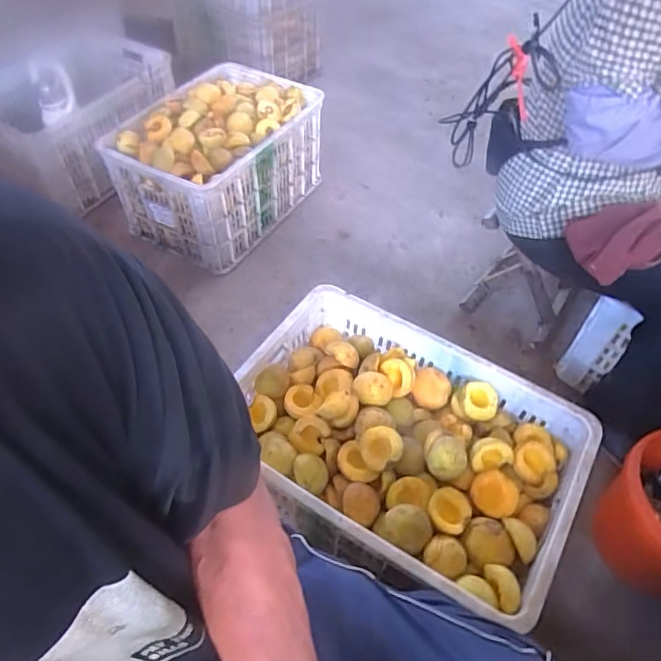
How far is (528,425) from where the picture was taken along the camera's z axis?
857 millimetres

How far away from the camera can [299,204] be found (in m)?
1.496

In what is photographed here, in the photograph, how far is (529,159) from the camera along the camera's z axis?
90.7 centimetres

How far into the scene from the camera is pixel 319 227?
1442 millimetres

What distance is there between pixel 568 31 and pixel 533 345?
67.0 centimetres

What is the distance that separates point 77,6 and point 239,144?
0.847 m

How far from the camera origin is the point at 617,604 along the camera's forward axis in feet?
2.784

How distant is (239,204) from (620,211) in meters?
0.812

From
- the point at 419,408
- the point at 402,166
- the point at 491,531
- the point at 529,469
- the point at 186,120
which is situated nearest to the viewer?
the point at 491,531

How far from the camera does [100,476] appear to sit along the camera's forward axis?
250 millimetres

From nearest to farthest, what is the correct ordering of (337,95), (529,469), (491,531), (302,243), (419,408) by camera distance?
1. (491,531)
2. (529,469)
3. (419,408)
4. (302,243)
5. (337,95)

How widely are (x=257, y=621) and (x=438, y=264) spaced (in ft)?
3.711

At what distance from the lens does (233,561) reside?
36.3 centimetres

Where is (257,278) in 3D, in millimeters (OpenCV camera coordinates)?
(-189, -136, 1322)

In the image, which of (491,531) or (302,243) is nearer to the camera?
(491,531)

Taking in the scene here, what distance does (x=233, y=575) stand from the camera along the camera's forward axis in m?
0.361

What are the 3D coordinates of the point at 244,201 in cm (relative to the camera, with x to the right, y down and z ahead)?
(-21.1, -31.6, 124.9)

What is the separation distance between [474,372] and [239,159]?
726 millimetres

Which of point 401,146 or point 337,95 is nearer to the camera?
point 401,146

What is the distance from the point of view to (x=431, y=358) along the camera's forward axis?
0.902 m

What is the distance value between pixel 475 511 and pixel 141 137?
108.9 cm

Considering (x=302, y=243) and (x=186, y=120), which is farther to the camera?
(x=302, y=243)

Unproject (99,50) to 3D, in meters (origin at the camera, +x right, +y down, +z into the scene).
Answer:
(-0.697, -0.847, 1.538)
